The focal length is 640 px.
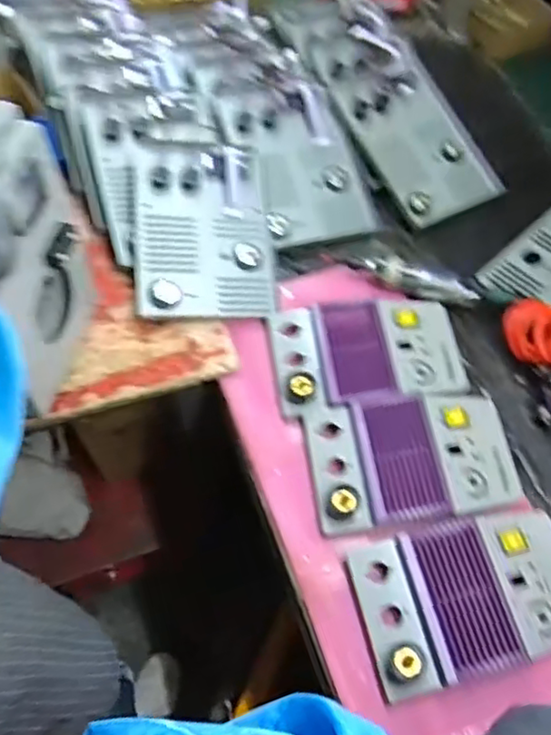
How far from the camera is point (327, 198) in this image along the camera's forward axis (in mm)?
992

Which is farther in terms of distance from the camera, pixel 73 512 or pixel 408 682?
pixel 73 512

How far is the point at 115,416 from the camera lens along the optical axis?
3.769ft

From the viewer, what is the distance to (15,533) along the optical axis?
1.169 meters

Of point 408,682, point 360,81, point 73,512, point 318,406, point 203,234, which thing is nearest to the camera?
point 408,682

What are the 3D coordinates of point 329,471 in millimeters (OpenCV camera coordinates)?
(64, 121, 738)

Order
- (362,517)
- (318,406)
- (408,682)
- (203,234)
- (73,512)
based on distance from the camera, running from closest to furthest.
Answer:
1. (408,682)
2. (362,517)
3. (318,406)
4. (203,234)
5. (73,512)

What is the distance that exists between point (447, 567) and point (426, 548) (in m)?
0.029

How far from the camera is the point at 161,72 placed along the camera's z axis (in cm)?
98.7

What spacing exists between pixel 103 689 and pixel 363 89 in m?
0.929

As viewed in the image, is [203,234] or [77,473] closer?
[203,234]

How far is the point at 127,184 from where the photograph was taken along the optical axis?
0.900 m

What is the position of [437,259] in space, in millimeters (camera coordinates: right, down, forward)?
(249, -166, 981)

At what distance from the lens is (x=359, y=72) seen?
1073mm

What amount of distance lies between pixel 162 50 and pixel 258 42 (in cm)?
16.5

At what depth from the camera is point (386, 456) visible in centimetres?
72.1

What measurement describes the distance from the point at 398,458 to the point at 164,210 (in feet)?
1.545

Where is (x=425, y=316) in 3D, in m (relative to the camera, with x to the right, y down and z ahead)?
(0.203, -0.069, 0.862)

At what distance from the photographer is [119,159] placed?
934 mm

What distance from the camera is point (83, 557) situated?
1187 mm

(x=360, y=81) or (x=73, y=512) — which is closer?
(x=360, y=81)

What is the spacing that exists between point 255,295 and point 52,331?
0.872 ft

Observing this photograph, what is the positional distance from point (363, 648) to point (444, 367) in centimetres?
35.7
